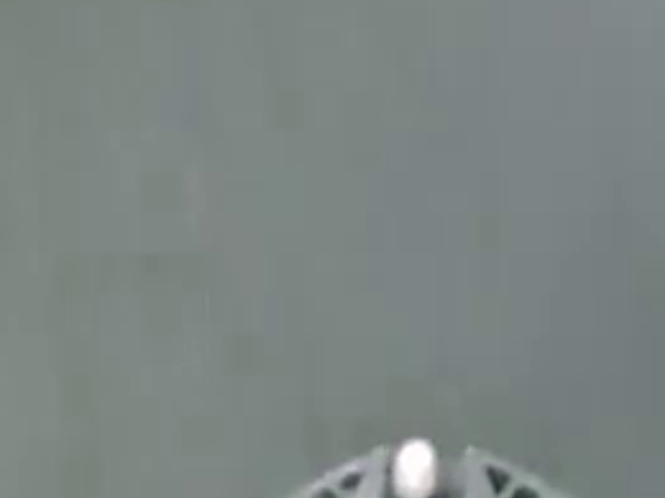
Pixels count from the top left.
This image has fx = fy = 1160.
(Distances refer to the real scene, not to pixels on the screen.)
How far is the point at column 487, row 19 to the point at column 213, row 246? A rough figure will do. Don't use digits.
Eleven centimetres
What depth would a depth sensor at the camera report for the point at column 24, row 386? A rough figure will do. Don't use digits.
Thirty centimetres
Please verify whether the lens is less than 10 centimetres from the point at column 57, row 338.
No
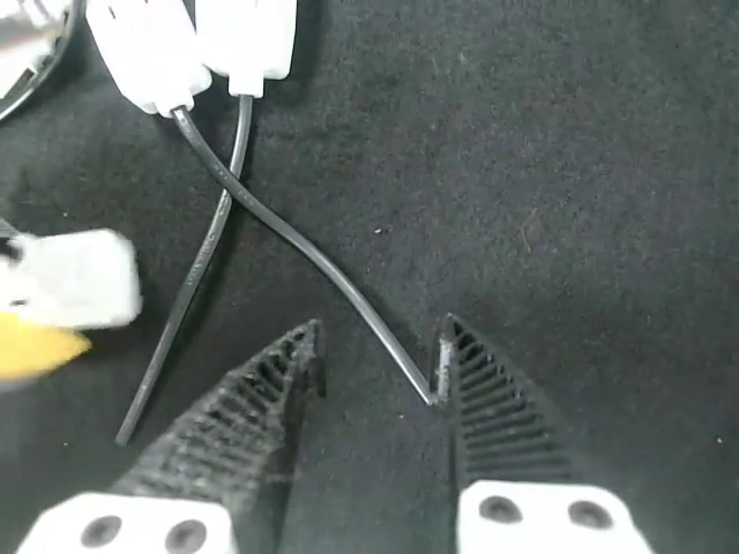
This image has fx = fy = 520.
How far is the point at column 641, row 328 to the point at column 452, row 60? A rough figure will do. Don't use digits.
Eleven centimetres
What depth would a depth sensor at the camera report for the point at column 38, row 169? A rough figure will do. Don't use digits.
Nineteen centimetres
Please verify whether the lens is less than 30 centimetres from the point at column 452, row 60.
Yes
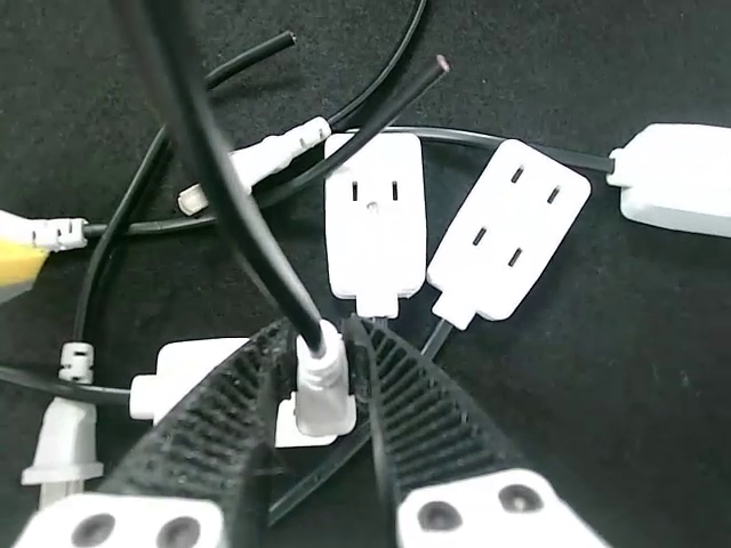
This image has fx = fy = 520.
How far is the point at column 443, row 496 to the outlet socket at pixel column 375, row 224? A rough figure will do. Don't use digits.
Nine centimetres
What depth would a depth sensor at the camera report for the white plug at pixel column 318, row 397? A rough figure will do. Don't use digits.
Twelve centimetres
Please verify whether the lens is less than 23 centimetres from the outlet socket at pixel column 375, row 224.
Yes
